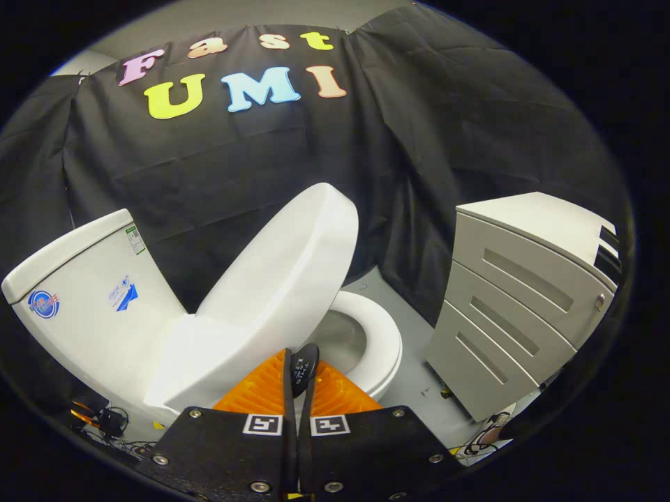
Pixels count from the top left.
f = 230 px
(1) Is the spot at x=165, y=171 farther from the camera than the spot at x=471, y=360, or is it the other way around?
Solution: The spot at x=165, y=171
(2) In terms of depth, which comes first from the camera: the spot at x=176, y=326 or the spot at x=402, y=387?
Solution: The spot at x=176, y=326
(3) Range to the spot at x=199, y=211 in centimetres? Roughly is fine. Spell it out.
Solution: Eighty-five centimetres
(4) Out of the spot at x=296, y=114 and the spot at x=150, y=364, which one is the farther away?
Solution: The spot at x=296, y=114
